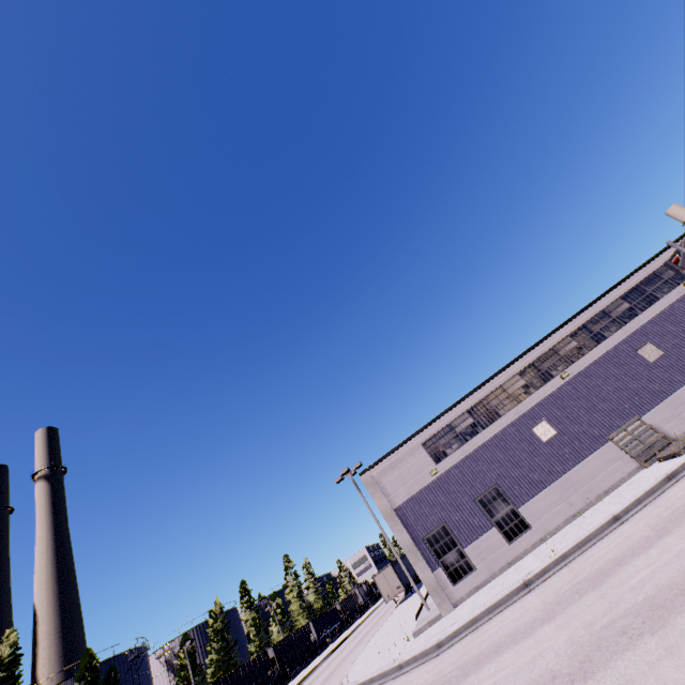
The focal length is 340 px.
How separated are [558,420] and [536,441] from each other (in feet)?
5.62

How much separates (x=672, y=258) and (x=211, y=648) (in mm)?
71916

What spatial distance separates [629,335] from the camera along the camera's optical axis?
19734 mm

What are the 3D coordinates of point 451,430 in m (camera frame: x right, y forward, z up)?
(6.56, 20.67, -5.33)

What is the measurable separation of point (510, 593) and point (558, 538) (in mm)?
4361

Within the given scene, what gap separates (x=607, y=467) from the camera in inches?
687

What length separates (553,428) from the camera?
18.9 meters

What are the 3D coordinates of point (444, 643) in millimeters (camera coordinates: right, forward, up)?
(3985, 13352, -11745)

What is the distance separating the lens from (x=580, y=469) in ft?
58.2

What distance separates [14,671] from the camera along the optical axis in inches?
1169

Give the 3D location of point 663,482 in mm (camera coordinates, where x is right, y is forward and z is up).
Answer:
(12262, 13102, -5343)

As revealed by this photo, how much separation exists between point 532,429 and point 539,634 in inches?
472

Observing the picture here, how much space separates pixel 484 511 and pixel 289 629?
6983 cm

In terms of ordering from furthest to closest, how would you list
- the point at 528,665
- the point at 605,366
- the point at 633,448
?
the point at 605,366 > the point at 633,448 > the point at 528,665

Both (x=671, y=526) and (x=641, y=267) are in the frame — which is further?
(x=641, y=267)

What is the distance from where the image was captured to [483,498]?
734 inches

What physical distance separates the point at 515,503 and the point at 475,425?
4.41 meters

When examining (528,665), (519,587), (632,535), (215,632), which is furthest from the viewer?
(215,632)

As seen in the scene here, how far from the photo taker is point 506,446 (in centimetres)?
1923

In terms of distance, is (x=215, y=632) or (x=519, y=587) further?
(x=215, y=632)

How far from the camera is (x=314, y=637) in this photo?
175 feet

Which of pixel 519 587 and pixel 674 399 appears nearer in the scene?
pixel 519 587

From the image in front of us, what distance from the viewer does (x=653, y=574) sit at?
25.6 ft
